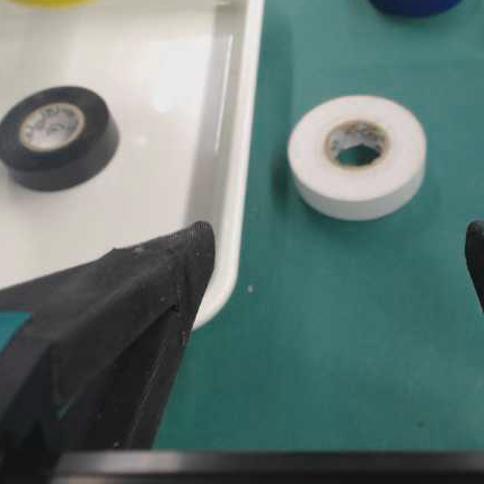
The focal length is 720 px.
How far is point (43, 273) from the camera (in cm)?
38.2
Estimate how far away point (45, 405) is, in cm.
9.0
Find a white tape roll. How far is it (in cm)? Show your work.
Pixel: (374, 190)
Endpoints: (289, 158), (424, 158)
Size in the image = 424 - 289 = 135 px
Real size ≈ 7.3 cm
Distance = focal length × real size / size in the image = 720 × 7.3 / 135 = 38.9 cm
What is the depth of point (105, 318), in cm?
10.5
